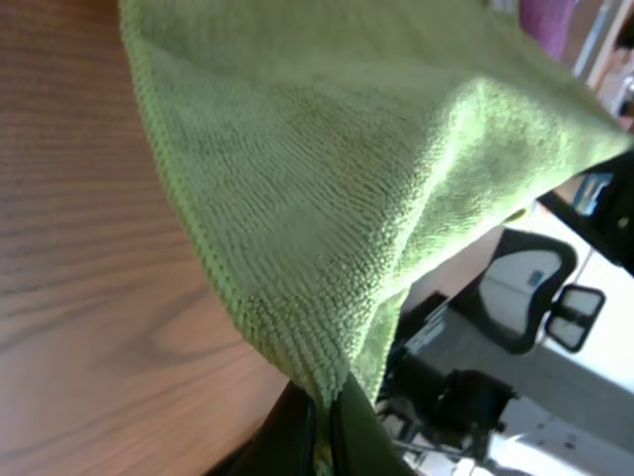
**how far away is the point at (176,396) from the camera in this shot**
It's roughly 26.8 cm from the lens.

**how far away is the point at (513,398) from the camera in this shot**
It's roughly 47.6 cm from the lens.

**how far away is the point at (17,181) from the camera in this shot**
It's roughly 14.3 cm from the lens.

